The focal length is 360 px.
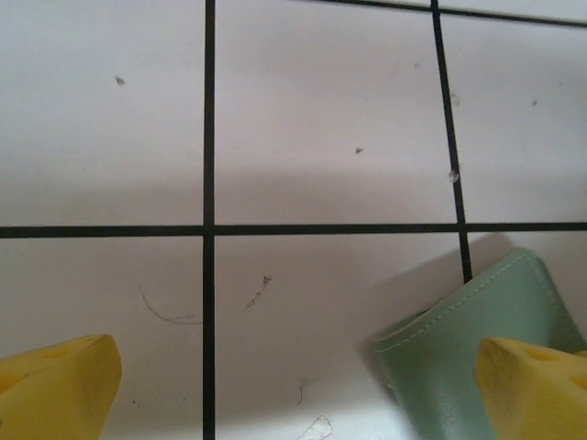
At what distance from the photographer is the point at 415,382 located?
116mm

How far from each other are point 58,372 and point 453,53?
18.2 cm

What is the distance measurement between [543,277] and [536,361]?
83mm

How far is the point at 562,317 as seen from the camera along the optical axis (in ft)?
0.440

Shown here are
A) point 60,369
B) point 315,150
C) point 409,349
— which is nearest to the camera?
point 60,369

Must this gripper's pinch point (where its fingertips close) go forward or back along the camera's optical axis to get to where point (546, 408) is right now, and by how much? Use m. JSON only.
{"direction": "back", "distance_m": 0.024}

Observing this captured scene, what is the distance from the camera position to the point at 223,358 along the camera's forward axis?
0.122 metres

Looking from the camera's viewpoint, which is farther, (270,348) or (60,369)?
(270,348)

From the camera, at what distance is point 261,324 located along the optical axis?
4.96 inches

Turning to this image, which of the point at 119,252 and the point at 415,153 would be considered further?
the point at 415,153

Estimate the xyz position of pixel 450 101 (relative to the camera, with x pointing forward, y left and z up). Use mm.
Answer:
(156, -69, 52)

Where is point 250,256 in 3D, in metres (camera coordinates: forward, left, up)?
(0.130, 0.015, -0.012)

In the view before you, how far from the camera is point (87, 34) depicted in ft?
0.439

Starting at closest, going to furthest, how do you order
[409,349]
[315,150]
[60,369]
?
[60,369], [409,349], [315,150]

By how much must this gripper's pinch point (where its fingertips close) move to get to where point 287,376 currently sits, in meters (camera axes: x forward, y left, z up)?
(0.031, 0.003, -0.019)

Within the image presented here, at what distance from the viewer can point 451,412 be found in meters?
0.114

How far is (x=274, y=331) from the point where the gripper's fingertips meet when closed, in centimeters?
3.4

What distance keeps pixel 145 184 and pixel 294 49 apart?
80mm

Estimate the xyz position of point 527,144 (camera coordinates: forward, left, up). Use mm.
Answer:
(158, -104, 34)

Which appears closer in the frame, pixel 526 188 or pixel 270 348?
pixel 270 348

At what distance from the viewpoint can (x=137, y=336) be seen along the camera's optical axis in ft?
0.389

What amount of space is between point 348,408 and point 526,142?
135 mm

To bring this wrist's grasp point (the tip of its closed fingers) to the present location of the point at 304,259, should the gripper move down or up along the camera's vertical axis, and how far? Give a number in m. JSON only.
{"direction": "up", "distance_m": 0.020}

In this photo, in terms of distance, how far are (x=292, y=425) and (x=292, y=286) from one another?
47mm

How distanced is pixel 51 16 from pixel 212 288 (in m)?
0.116

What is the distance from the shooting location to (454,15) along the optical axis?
0.540ft

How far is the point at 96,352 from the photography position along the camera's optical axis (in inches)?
3.34
